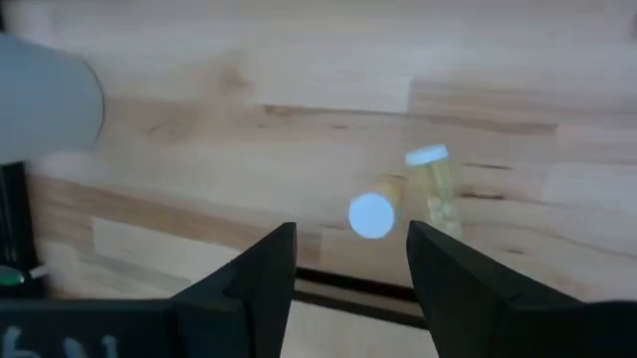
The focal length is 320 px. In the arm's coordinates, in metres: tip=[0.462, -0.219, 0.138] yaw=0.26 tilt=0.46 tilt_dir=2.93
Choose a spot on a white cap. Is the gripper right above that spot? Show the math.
White cap: pixel (372, 218)
Where the gripper would land: (411, 178)
Gap right in the picture ≈ -0.012 m
Gap up in the picture ≈ -0.015 m
Picture right, in the arm's axes = (cos(yaw), sin(yaw)) = (cos(0.26), sin(0.26)) = (0.966, 0.257)
Picture up, in the arm's axes = (-sin(yaw), cos(yaw)) = (-0.257, 0.966)
Move = gap right · picture right + gap up · picture up = -0.012 · (0.966, 0.257) + (-0.015) · (-0.257, 0.966) = (-0.008, -0.018) m
Goal = tip + move = (0.462, -0.219) + (-0.008, -0.018) = (0.454, -0.237) m
Length of the move = √((-0.008)² + (-0.018)²) = 0.01970 m
Lined up (within 0.02 m)? 0.01970 < 0.02, so yes
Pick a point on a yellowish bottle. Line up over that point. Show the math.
Yellowish bottle: pixel (434, 209)
Where the gripper would land: (411, 178)
Gap right in the picture ≈ 0.017 m
Gap up in the picture ≈ -0.021 m
Picture right, in the arm's axes = (cos(yaw), sin(yaw)) = (cos(0.26), sin(0.26)) = (0.966, 0.257)
Picture up, in the arm's axes = (-sin(yaw), cos(yaw)) = (-0.257, 0.966)
Move = gap right · picture right + gap up · picture up = 0.017 · (0.966, 0.257) + (-0.021) · (-0.257, 0.966) = (0.022, -0.016) m
Goal = tip + move = (0.462, -0.219) + (0.022, -0.016) = (0.484, -0.235) m
Length of the move = √(0.022² + (-0.016)²) = 0.027 m
Lined up to begin with (within 0.02 m)? 0.027 ≥ 0.02, so no
